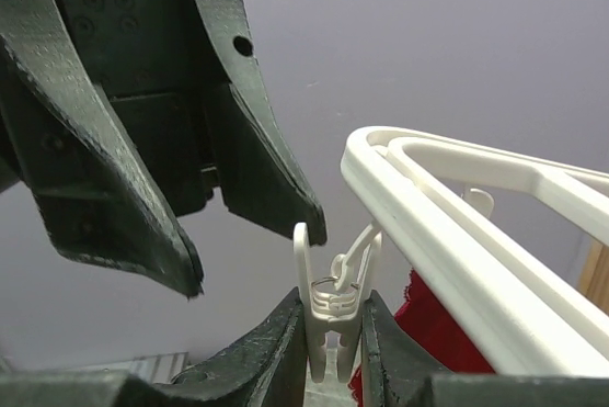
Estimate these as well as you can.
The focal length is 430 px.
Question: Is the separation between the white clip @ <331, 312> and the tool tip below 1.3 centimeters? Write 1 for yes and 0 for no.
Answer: 0

